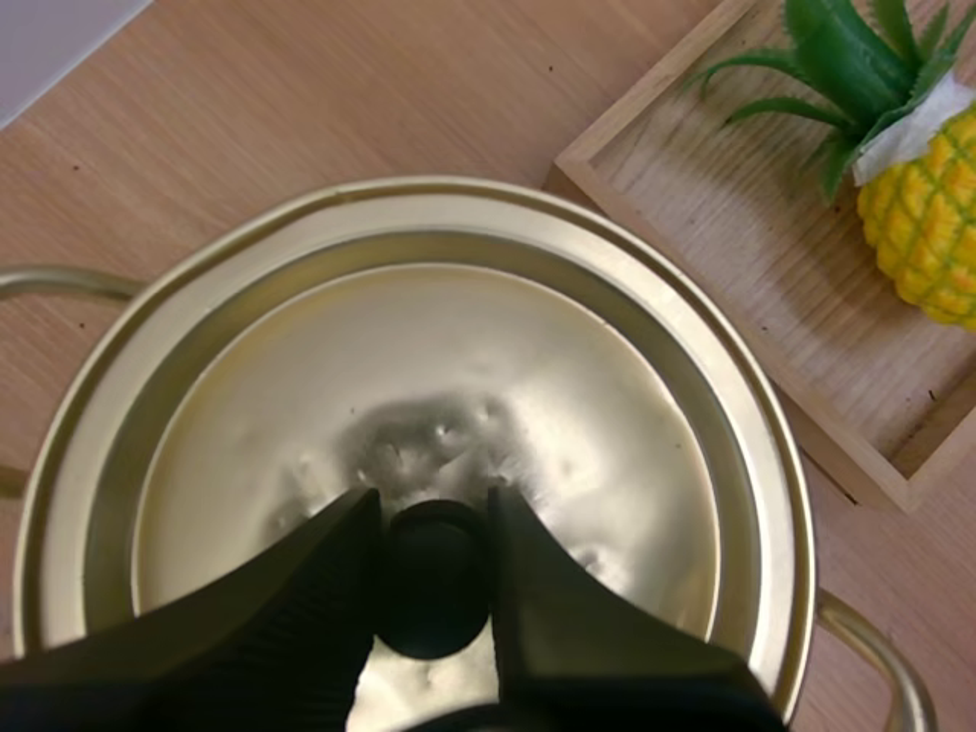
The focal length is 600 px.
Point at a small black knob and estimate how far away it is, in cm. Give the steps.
Pixel: (435, 597)
Opposite edges: (433, 500), (433, 659)
Apparent size = 659 − 500 = 159 px
Physical size ≈ 3.1 cm
Distance from the camera = focal length × physical size ÷ apparent size = 600 × 3.1 ÷ 159 = 11.7 cm
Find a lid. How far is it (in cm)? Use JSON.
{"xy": [459, 383], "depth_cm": 14.3}
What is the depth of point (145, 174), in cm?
20.8
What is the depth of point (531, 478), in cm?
14.4
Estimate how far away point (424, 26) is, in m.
0.22
